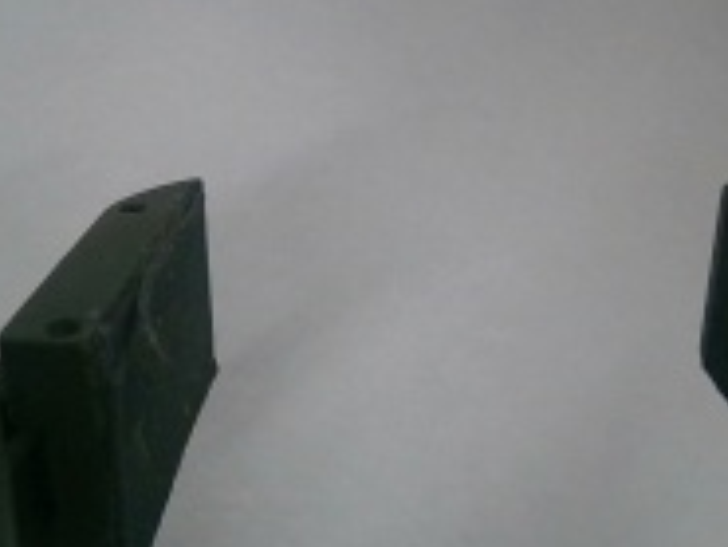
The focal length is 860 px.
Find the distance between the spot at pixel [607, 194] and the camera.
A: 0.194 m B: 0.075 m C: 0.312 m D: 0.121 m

A

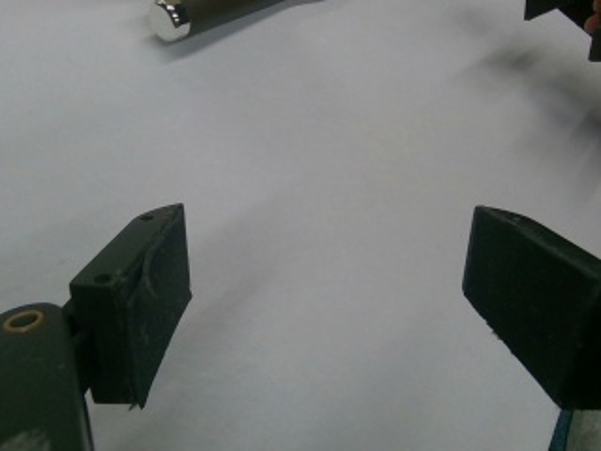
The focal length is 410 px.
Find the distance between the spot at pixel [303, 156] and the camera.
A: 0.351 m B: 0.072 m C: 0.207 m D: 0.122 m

C

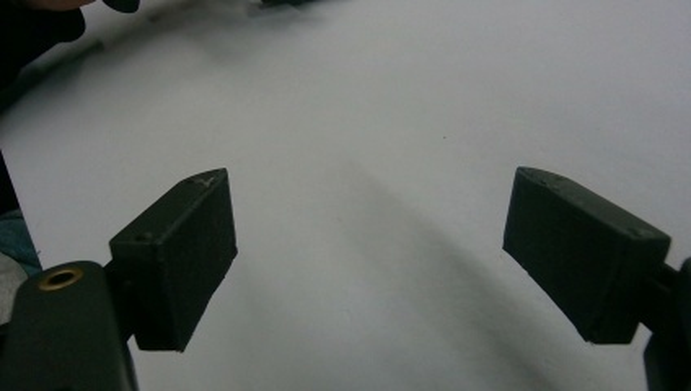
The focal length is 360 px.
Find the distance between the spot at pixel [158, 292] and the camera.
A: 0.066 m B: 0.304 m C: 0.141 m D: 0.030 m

A

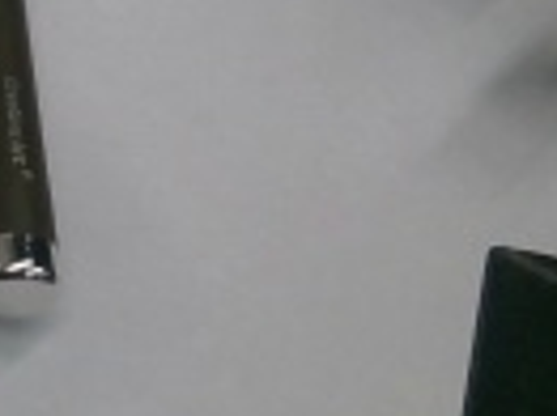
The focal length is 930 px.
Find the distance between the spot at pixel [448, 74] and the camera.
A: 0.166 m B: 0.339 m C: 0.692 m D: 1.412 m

B

